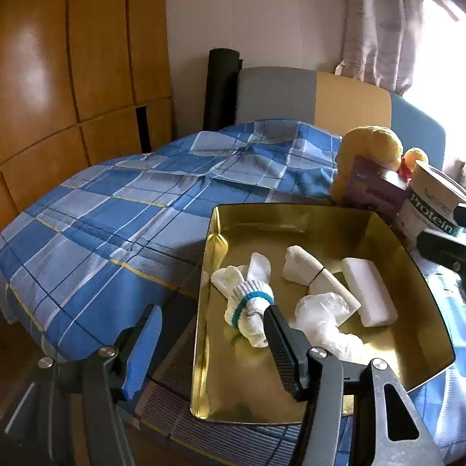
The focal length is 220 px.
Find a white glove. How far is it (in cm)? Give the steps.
Position in the image: (250, 295)
Edges: (225, 311), (273, 295)
Apparent size = sqrt((273 - 225)^2 + (311 - 295)^2) = 51 px
Real size ≈ 5.0 cm
Depth = focal length * real size / apparent size = 220 * 5.0 / 51 = 21.6 cm
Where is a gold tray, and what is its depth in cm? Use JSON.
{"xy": [236, 384], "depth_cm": 17.9}
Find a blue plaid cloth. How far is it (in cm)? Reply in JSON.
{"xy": [113, 241], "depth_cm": 34.8}
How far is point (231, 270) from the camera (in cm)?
24.9
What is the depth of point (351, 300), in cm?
19.0
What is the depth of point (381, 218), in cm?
28.3
